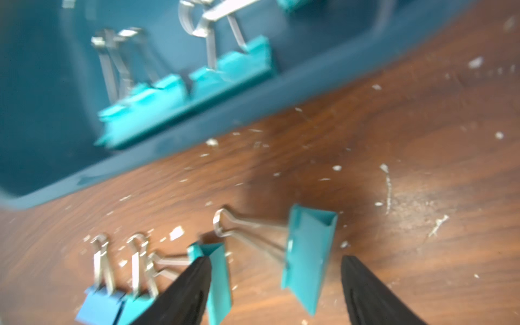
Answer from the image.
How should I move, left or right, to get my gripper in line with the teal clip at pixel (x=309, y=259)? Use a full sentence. In this image, the teal clip at pixel (x=309, y=259) sits on the gripper's right.
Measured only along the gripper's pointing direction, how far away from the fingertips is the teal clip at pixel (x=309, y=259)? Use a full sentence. The remaining forward travel before the fingers are even with the teal clip at pixel (x=309, y=259) is 0.4 in.
